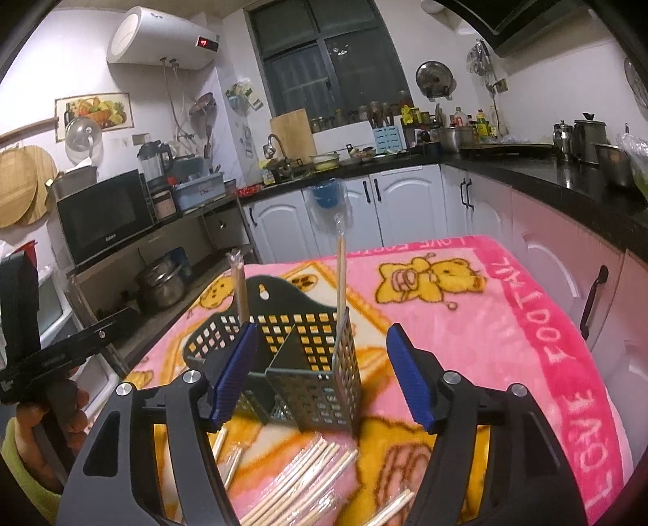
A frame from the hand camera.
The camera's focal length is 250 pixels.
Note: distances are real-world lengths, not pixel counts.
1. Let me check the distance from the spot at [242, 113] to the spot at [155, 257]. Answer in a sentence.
The actual distance between the spot at [242, 113] and the spot at [155, 257] is close to 4.5 ft.
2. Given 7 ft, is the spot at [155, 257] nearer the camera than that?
yes
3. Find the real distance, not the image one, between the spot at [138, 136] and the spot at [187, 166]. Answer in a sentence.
Measured point to point, the spot at [138, 136] and the spot at [187, 166] are 1.4 ft apart.
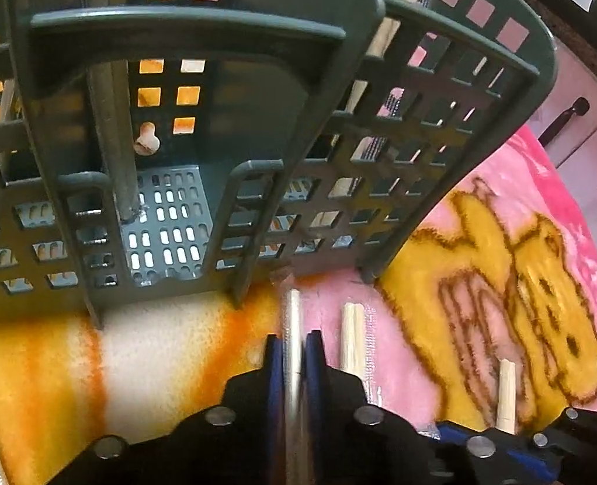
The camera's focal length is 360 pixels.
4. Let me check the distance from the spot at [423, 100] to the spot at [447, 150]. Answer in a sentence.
The actual distance between the spot at [423, 100] and the spot at [447, 150] is close to 0.1 ft.
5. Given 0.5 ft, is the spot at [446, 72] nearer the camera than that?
yes
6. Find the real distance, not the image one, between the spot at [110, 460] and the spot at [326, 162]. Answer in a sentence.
Measured point to point, the spot at [110, 460] and the spot at [326, 162] are 0.3 ft apart.
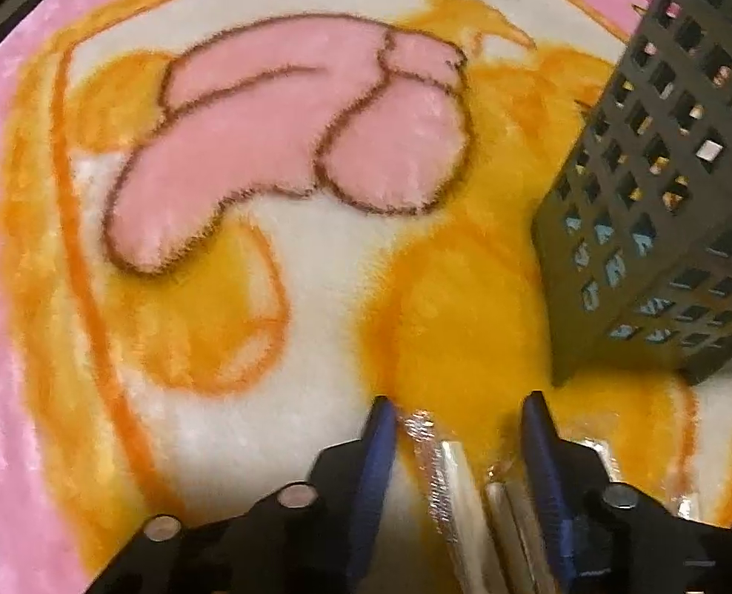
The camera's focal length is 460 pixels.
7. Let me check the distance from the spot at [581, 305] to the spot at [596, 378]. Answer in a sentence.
The actual distance between the spot at [581, 305] and the spot at [596, 378] is close to 0.1 ft.
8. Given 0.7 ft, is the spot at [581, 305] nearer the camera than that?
yes
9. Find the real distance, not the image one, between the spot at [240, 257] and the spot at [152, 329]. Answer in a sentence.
Measured point to point, the spot at [240, 257] and the spot at [152, 329] are 0.1 ft apart.
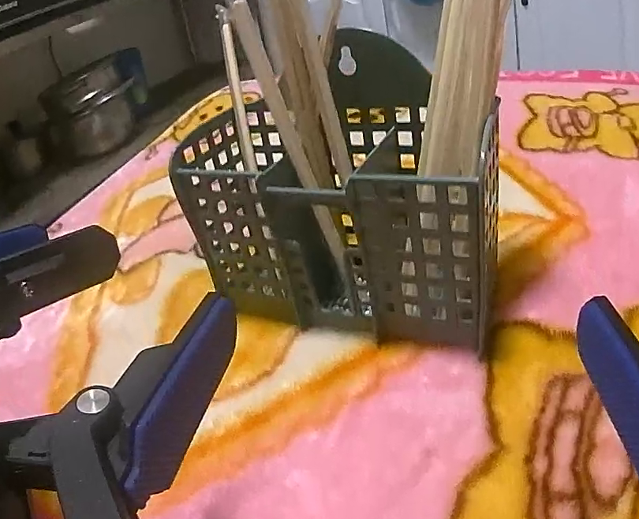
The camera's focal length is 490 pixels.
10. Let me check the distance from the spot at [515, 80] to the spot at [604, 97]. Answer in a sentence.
The actual distance between the spot at [515, 80] and the spot at [604, 97] is close to 0.4 ft.
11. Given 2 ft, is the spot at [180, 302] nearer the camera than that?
yes
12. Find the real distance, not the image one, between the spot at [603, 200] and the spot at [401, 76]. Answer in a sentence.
Measured point to point, the spot at [603, 200] and the spot at [401, 76] are 0.7 ft apart.
